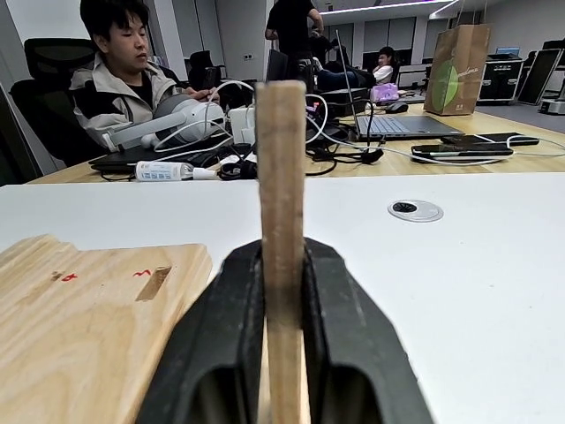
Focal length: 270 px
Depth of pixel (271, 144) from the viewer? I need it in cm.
7.0 centimeters
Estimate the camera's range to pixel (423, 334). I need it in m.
0.171 meters
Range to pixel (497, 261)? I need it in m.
0.228 meters
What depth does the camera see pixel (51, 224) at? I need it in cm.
35.4 centimeters
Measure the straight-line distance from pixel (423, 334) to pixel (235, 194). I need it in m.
0.305 meters
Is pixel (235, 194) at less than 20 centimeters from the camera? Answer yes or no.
No
